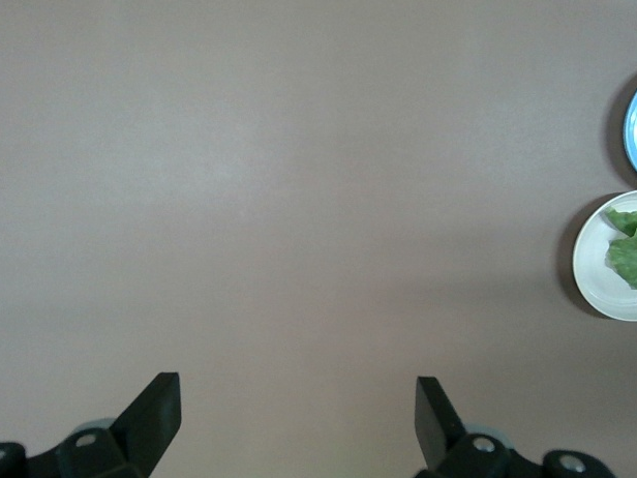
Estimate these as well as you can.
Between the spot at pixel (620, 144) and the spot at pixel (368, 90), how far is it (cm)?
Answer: About 38.6 centimeters.
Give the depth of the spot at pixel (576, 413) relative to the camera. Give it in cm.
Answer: Approximately 64.2 centimeters.
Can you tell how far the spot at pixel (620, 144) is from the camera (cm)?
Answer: The spot at pixel (620, 144) sits about 58.9 centimeters away.
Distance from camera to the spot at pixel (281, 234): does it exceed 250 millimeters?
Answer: yes
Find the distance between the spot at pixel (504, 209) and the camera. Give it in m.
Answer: The spot at pixel (504, 209) sits about 0.605 meters away.
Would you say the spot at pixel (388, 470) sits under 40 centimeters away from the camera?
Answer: no
